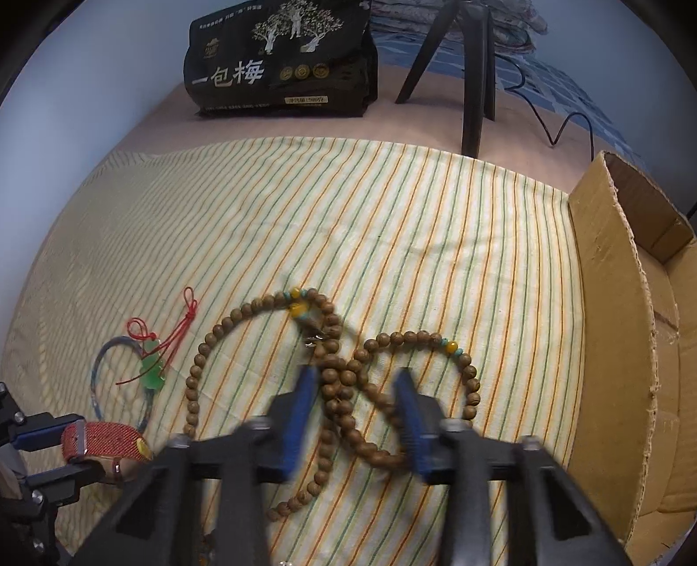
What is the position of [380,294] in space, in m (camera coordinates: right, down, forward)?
(0.016, 0.006, 0.139)

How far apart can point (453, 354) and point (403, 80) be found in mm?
373

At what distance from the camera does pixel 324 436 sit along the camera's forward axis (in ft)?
0.348

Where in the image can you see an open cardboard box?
[631, 331]

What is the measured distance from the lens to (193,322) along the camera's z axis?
0.452ft

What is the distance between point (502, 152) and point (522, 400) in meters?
0.222

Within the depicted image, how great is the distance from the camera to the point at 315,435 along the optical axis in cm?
10.7

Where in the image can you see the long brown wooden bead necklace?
(345,393)

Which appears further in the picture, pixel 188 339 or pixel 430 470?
pixel 188 339

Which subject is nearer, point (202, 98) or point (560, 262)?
point (560, 262)

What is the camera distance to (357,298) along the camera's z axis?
0.138 metres

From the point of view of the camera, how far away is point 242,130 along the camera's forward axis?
242 mm

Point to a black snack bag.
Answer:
[283,62]

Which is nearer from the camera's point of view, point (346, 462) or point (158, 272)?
point (346, 462)

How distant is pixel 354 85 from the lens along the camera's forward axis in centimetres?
21.1

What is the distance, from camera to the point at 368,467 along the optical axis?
99 mm

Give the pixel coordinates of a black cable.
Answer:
(561, 130)

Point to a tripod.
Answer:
[472,75]

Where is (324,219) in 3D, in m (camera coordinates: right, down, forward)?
(-0.015, -0.040, 0.166)

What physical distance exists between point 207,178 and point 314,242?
13.1 centimetres

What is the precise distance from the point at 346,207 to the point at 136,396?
180mm

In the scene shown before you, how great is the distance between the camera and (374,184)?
179mm
